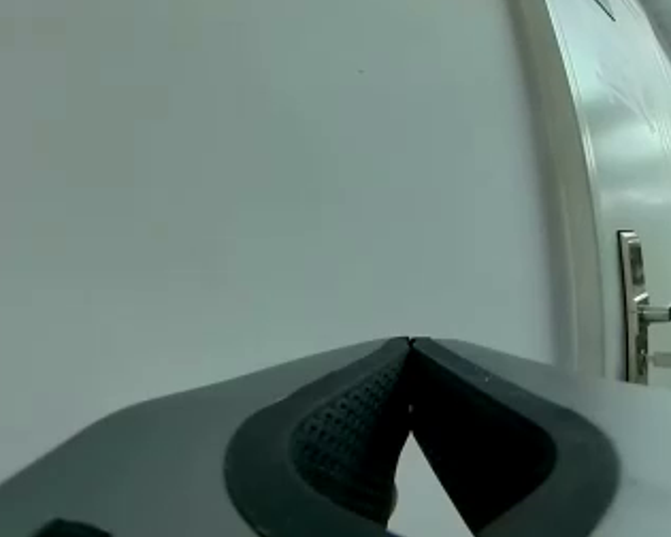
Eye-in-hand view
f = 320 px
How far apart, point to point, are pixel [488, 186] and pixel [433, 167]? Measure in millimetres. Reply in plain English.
The straight-line distance between pixel [488, 186] and pixel [433, 167] is 61 millimetres.

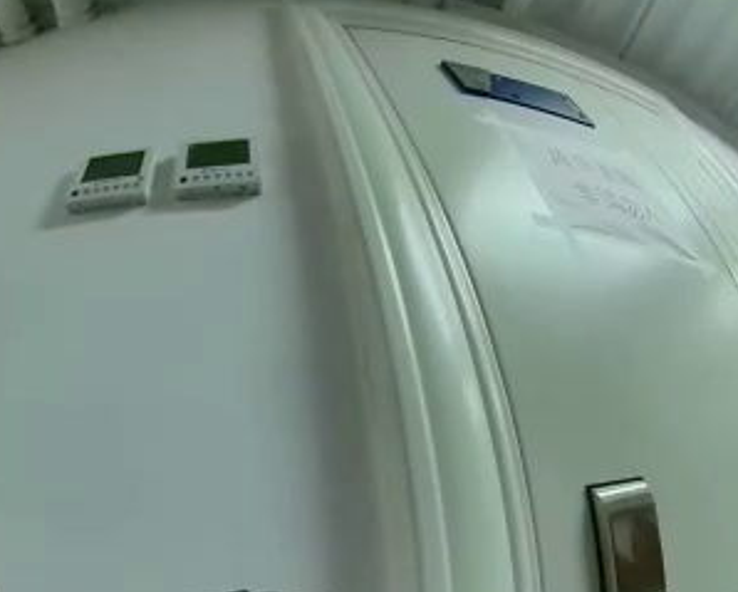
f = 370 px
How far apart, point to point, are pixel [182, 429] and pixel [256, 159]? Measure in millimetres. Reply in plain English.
The straight-line distance between pixel [182, 429] and pixel [256, 159] is 286 millimetres.

